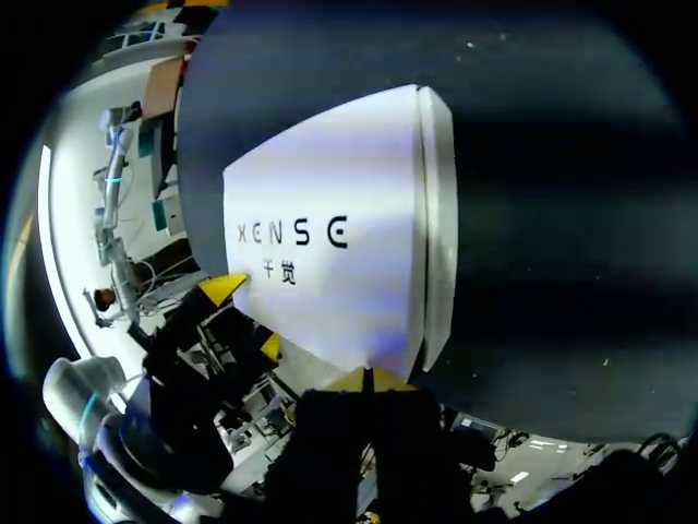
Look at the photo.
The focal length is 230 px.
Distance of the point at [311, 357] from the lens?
Relative to the camera, the point at [311, 357] sits at a depth of 1.993 meters.

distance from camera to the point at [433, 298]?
Measured from the camera, the point at [433, 298] is 0.097 meters away.

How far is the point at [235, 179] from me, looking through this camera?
The point at [235, 179] sits 0.160 meters from the camera.

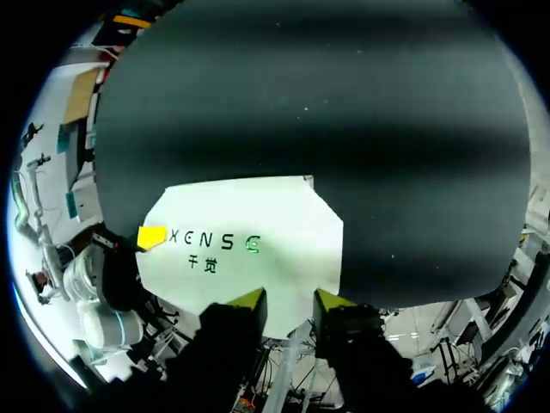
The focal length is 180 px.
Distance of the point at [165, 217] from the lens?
Relative to the camera, the point at [165, 217] sits at a depth of 0.201 meters.

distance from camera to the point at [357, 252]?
Measured from the camera, the point at [357, 252] is 0.212 meters away.

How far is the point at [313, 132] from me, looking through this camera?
The point at [313, 132] sits 0.179 meters from the camera.

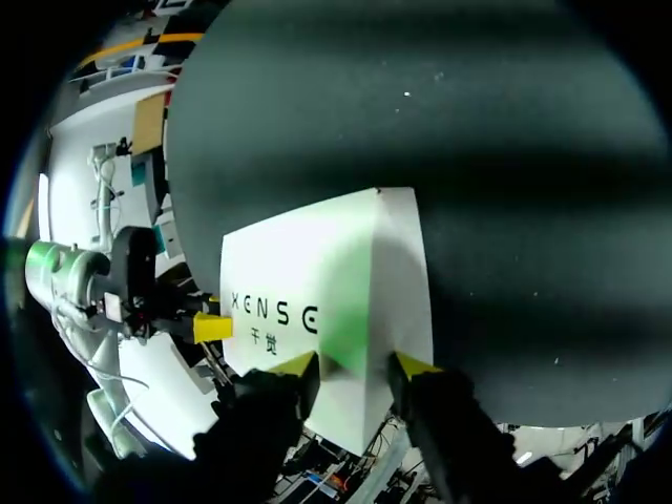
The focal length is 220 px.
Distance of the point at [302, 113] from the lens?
Relative to the camera, the point at [302, 113] sits at a depth of 0.145 meters.

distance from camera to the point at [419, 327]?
Measured from the camera, the point at [419, 327] is 0.126 meters away.

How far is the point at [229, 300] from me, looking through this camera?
The point at [229, 300] sits 0.189 meters from the camera.

